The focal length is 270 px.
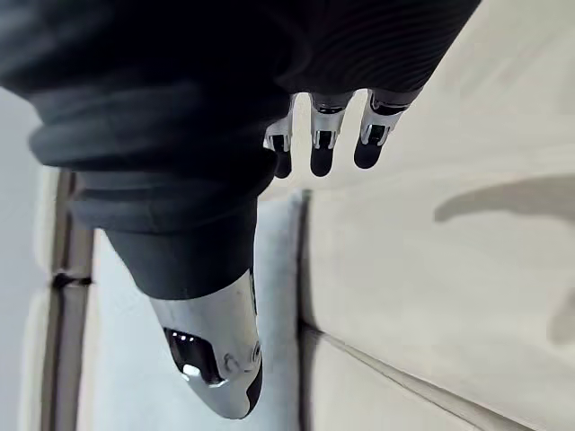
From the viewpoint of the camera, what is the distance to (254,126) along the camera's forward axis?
2.43 inches

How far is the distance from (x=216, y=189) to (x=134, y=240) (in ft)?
0.081

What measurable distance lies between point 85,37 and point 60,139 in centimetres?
2.4

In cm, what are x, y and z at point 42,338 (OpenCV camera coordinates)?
(-53.3, 25.3, 60.1)

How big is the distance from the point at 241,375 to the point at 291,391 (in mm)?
361

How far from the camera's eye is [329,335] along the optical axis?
0.366m

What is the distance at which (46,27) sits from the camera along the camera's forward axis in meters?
0.040

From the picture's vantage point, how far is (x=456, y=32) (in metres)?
0.070

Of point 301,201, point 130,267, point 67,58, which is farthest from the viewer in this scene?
point 301,201

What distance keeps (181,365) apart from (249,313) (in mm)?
27

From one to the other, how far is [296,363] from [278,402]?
0.063 m

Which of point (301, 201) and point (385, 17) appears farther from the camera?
point (301, 201)

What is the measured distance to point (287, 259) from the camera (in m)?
0.430

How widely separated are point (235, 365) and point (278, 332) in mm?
352

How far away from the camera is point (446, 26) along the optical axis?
0.064m

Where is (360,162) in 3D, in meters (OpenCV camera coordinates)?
(0.053, -0.042, 0.179)

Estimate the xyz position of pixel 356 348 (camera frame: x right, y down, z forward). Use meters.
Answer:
(0.091, 0.147, 0.325)

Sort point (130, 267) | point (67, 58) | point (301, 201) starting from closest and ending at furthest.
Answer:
point (67, 58) < point (130, 267) < point (301, 201)

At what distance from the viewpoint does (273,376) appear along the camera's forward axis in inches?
16.23

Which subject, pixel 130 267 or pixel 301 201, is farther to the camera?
pixel 301 201

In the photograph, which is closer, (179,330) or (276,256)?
(179,330)

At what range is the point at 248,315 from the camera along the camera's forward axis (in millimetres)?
90

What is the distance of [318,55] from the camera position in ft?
0.216
